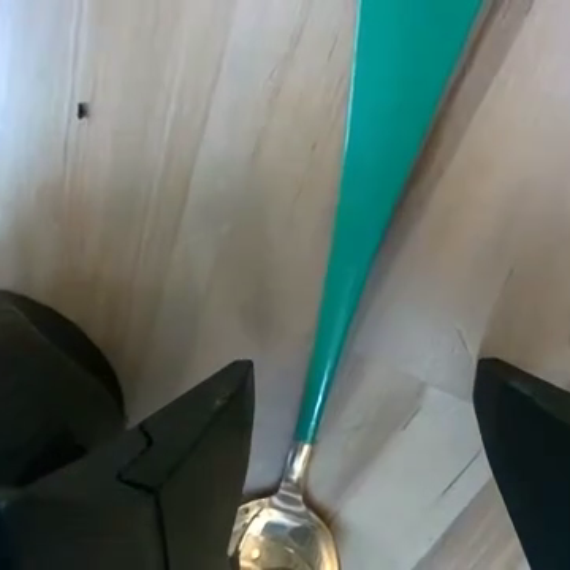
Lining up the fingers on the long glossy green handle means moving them 0.00 meters right and 0.07 meters up.
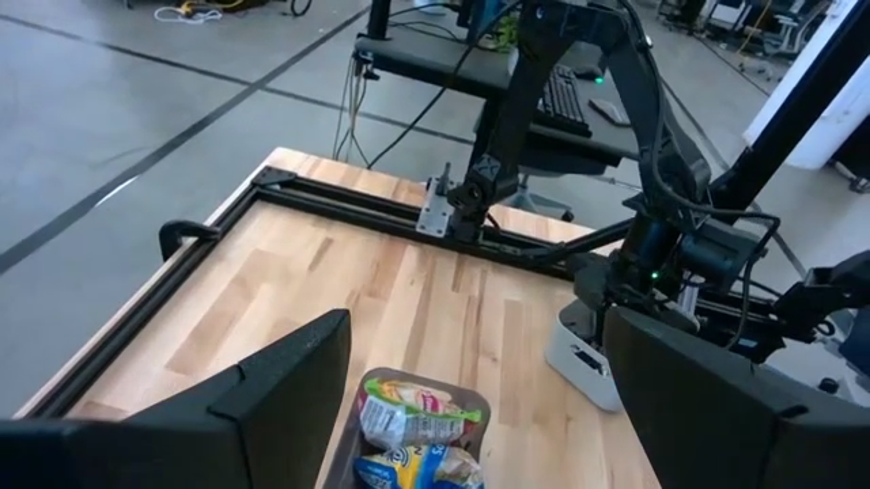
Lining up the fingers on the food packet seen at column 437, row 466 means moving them 0.01 meters left and 0.25 meters down.
